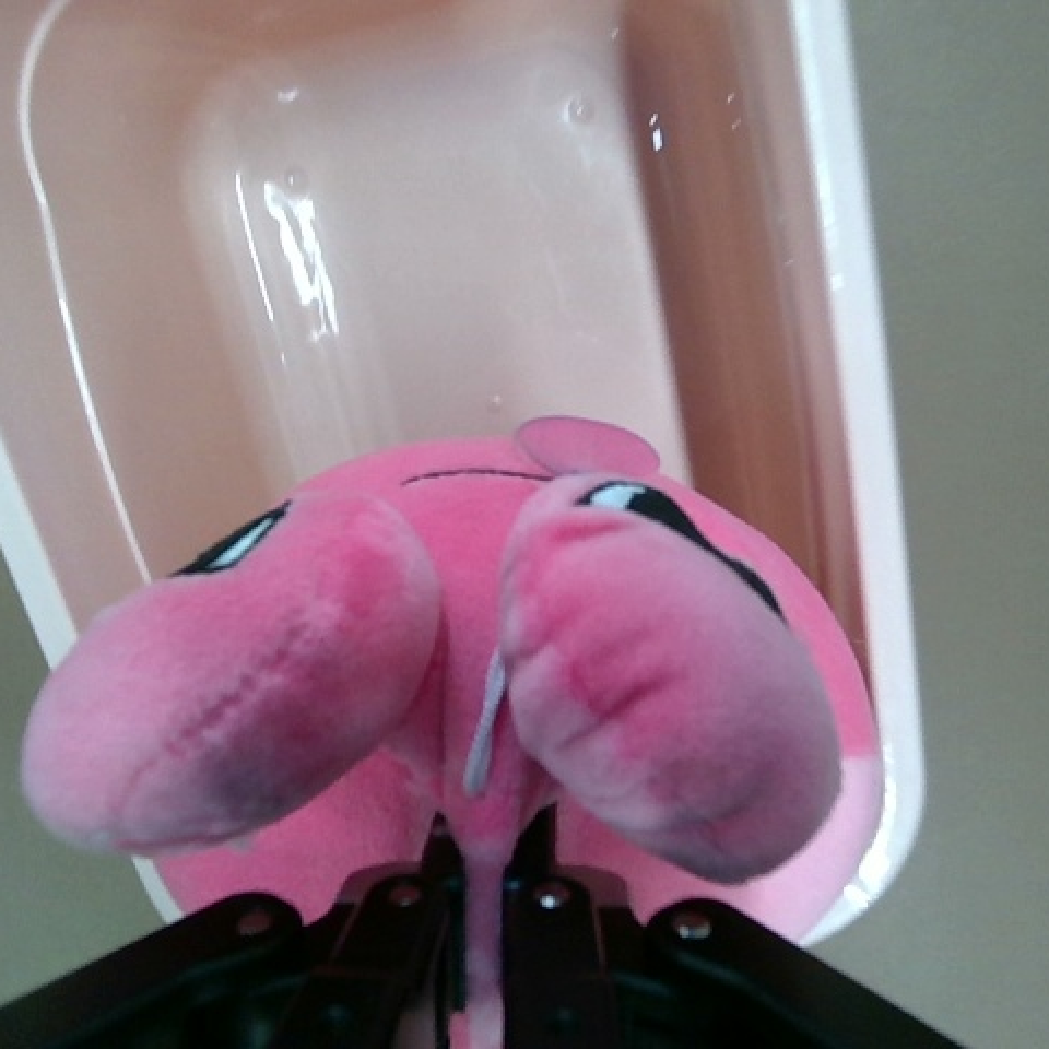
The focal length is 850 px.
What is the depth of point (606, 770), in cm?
10.4
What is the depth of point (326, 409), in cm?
34.5
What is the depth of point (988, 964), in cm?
42.4
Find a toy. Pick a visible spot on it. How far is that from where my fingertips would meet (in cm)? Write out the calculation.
Where the fingertips would meet: pixel (505, 836), depth: about 16.4 cm
Toy: pixel (479, 632), depth: about 14.2 cm
Ahead = object depth - fingertip depth = 14.2 - 16.4 = -2.2 cm
Right of the fingertips: about -0.3 cm
Down from the fingertips: about -4.2 cm
Straight-line distance = sqrt(ahead^2 + right^2 + down^2) = sqrt((-2.2)^2 + (-0.3)^2 + (-4.2)^2) = 4.8 cm
